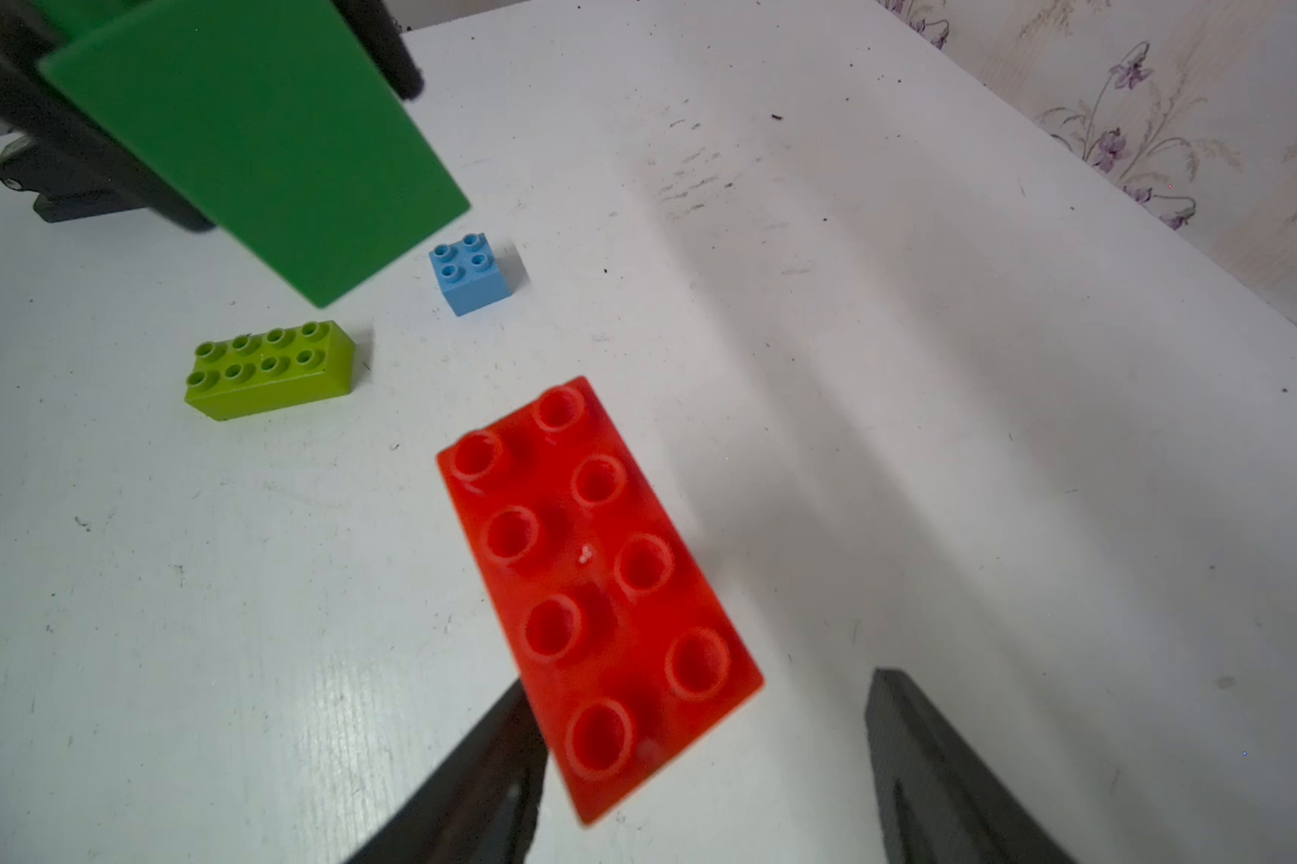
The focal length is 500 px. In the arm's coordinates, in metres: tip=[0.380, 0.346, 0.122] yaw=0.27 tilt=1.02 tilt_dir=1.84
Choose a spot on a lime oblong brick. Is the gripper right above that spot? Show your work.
Lime oblong brick: pixel (269, 370)
Where the gripper would land: (706, 699)
Gap right in the picture ≈ -0.208 m
Gap up in the picture ≈ 0.133 m
Picture right, in the arm's axes = (cos(yaw), sin(yaw)) = (cos(0.27), sin(0.27)) = (0.964, 0.267)
Picture up, in the arm's axes = (-sin(yaw), cos(yaw)) = (-0.267, 0.964)
Move = gap right × picture right + gap up × picture up = -0.208 × (0.964, 0.267) + 0.133 × (-0.267, 0.964) = (-0.236, 0.073) m
Goal = tip + move = (0.380, 0.346) + (-0.236, 0.073) = (0.144, 0.419) m
Distance to move = √((-0.236)² + 0.073²) = 0.247 m
Lined up (within 0.02 m)? 0.247 ≥ 0.02, so no
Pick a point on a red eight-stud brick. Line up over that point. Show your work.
Red eight-stud brick: pixel (593, 574)
Where the gripper would land: (706, 699)
Gap right in the picture ≈ -0.019 m
Gap up in the picture ≈ 0.016 m
Picture right, in the arm's axes = (cos(yaw), sin(yaw)) = (cos(0.27), sin(0.27)) = (0.964, 0.267)
Picture up, in the arm's axes = (-sin(yaw), cos(yaw)) = (-0.267, 0.964)
Move = gap right × picture right + gap up × picture up = -0.019 × (0.964, 0.267) + 0.016 × (-0.267, 0.964) = (-0.023, 0.010) m
Goal = tip + move = (0.380, 0.346) + (-0.023, 0.010) = (0.357, 0.356) m
Distance to move = √((-0.023)² + 0.010²) = 0.025 m
Lined up to begin with (within 0.02 m)? 0.025 ≥ 0.02, so no
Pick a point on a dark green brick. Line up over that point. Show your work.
Dark green brick: pixel (252, 129)
Where the gripper would land: (706, 699)
Gap right in the picture ≈ -0.063 m
Gap up in the picture ≈ 0.059 m
Picture right, in the arm's axes = (cos(yaw), sin(yaw)) = (cos(0.27), sin(0.27)) = (0.964, 0.267)
Picture up, in the arm's axes = (-sin(yaw), cos(yaw)) = (-0.267, 0.964)
Move = gap right × picture right + gap up × picture up = -0.063 × (0.964, 0.267) + 0.059 × (-0.267, 0.964) = (-0.076, 0.040) m
Goal = tip + move = (0.380, 0.346) + (-0.076, 0.040) = (0.304, 0.386) m
Distance to move = √((-0.076)² + 0.040²) = 0.086 m
Lined up to begin with (within 0.02 m)? 0.086 ≥ 0.02, so no
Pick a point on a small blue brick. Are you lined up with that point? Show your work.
Small blue brick: pixel (469, 273)
Where the gripper would land: (706, 699)
Gap right in the picture ≈ -0.130 m
Gap up in the picture ≈ 0.196 m
Picture right, in the arm's axes = (cos(yaw), sin(yaw)) = (cos(0.27), sin(0.27)) = (0.964, 0.267)
Picture up, in the arm's axes = (-sin(yaw), cos(yaw)) = (-0.267, 0.964)
Move = gap right × picture right + gap up × picture up = -0.130 × (0.964, 0.267) + 0.196 × (-0.267, 0.964) = (-0.178, 0.154) m
Goal = tip + move = (0.380, 0.346) + (-0.178, 0.154) = (0.202, 0.500) m
Distance to move = √((-0.178)² + 0.154²) = 0.235 m
Lined up (within 0.02 m)? 0.235 ≥ 0.02, so no
